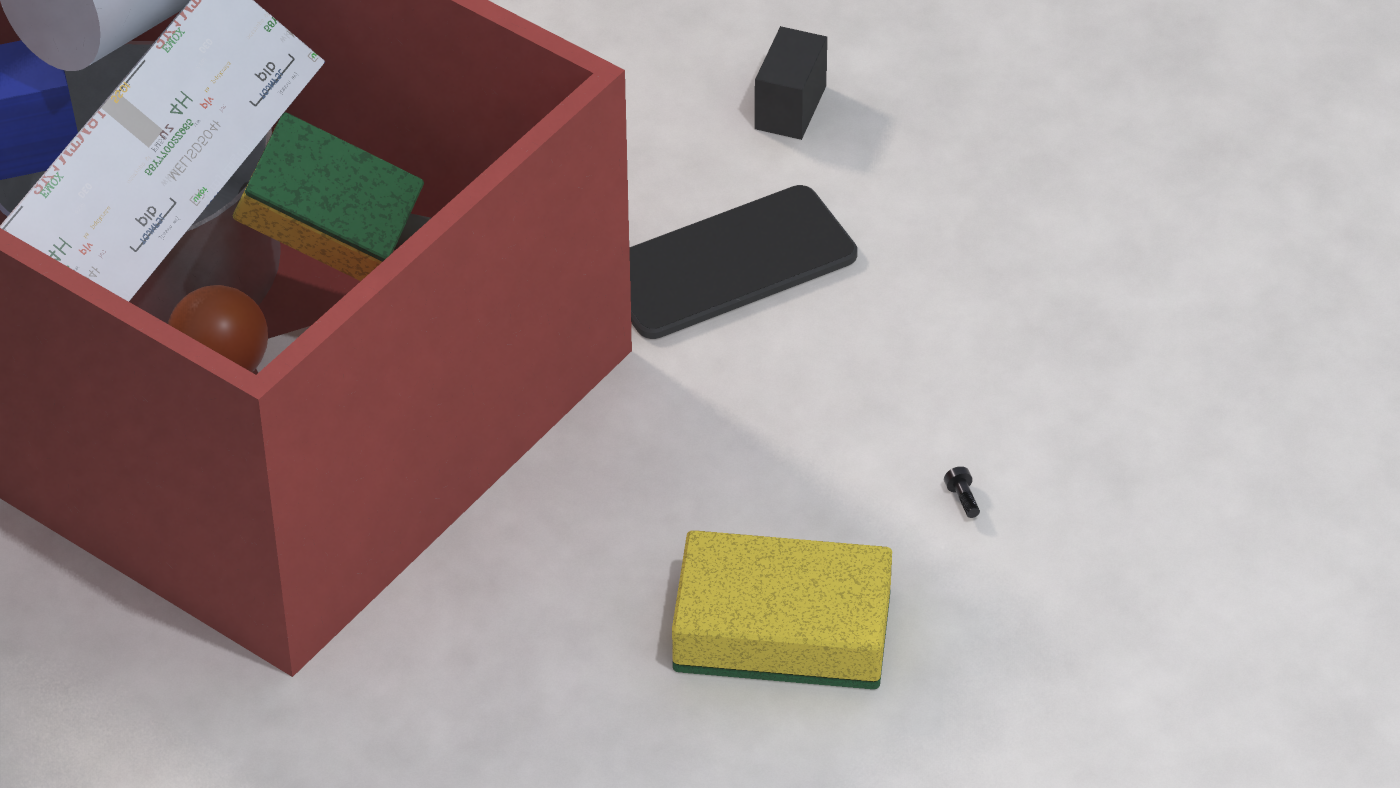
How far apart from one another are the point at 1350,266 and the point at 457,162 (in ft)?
1.732

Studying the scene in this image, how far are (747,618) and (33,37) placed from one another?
50.8cm

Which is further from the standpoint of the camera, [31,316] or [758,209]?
[758,209]

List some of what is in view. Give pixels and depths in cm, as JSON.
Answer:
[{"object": "ball", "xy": [224, 323], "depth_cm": 230.0}, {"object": "block", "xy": [790, 82], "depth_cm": 248.4}]

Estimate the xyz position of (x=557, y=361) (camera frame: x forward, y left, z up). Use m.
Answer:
(2.320, 0.080, 0.018)

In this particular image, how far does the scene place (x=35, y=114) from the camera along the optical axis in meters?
2.318

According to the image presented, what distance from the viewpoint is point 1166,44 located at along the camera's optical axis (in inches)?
101.08

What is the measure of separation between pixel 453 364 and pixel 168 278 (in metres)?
0.213

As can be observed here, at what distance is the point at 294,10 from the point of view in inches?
93.37

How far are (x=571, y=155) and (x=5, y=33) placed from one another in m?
0.401

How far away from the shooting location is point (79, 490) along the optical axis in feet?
7.387

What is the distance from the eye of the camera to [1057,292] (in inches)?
95.38

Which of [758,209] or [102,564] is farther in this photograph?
[758,209]

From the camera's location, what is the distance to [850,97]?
8.321 feet

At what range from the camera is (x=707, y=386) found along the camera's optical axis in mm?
2373

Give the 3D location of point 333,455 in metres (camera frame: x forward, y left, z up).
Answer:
(2.157, 0.190, -0.032)

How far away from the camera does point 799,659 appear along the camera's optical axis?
221.0 centimetres

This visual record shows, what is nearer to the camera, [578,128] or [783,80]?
[578,128]
